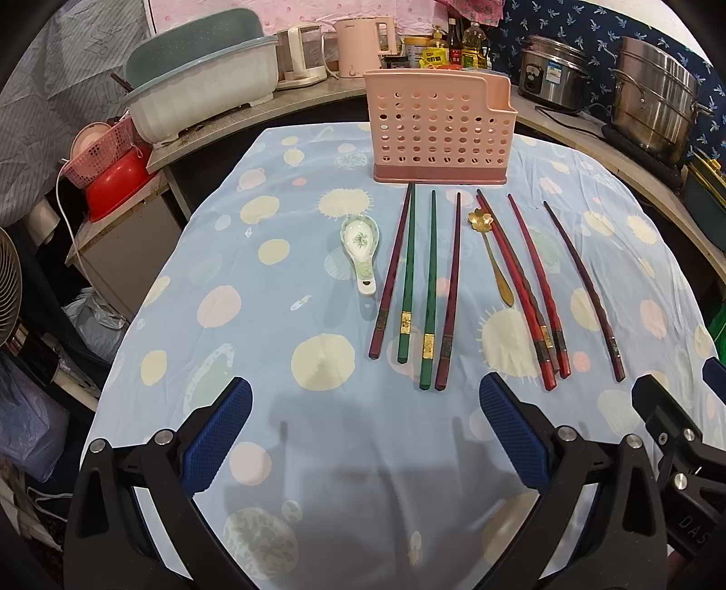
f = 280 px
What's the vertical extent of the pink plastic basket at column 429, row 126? 5.7 inches
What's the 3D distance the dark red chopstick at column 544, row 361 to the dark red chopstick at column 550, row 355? 0.4 inches
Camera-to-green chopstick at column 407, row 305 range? 8.6 inches
